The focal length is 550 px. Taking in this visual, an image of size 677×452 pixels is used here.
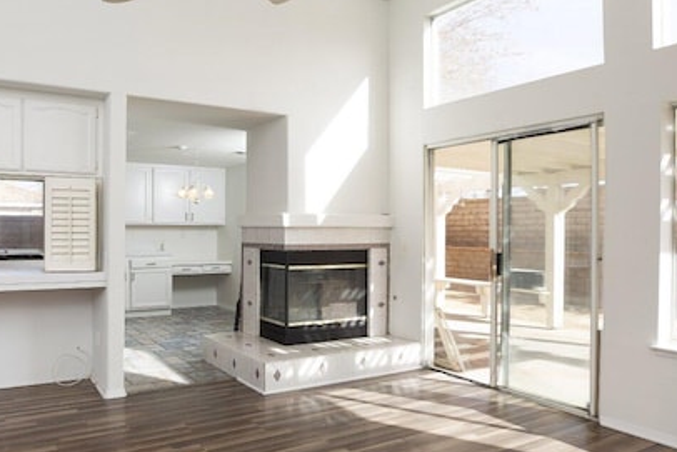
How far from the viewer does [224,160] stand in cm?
847

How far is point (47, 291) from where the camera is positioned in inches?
167

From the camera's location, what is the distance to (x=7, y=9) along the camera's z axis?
3575 millimetres

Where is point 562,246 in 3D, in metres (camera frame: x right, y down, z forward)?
(1.63, 0.14, 4.31)

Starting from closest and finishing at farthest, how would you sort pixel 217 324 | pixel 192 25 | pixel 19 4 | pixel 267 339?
1. pixel 19 4
2. pixel 192 25
3. pixel 267 339
4. pixel 217 324

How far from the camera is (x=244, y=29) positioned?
466cm

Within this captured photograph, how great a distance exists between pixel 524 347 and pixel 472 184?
1.41 meters

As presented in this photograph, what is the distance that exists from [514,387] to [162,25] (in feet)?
13.2

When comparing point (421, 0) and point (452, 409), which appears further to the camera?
point (421, 0)

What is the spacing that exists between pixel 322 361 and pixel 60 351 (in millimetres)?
2165

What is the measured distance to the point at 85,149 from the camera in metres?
4.11

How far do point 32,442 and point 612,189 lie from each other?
4016 mm

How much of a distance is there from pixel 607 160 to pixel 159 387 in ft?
12.1

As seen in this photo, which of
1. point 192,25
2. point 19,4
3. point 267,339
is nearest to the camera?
point 19,4

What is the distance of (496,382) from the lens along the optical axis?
15.5ft

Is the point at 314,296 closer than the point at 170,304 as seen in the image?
Yes

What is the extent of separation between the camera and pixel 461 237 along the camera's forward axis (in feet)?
16.8

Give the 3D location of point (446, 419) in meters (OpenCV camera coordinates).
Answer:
(0.71, 1.31, 3.91)

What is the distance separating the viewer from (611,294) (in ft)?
12.9

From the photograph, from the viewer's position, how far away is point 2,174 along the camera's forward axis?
12.5 ft

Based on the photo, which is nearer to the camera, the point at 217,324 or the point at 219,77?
the point at 219,77

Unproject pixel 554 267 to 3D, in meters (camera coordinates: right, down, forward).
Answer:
(1.59, 0.30, 4.37)

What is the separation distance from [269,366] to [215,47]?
264 cm
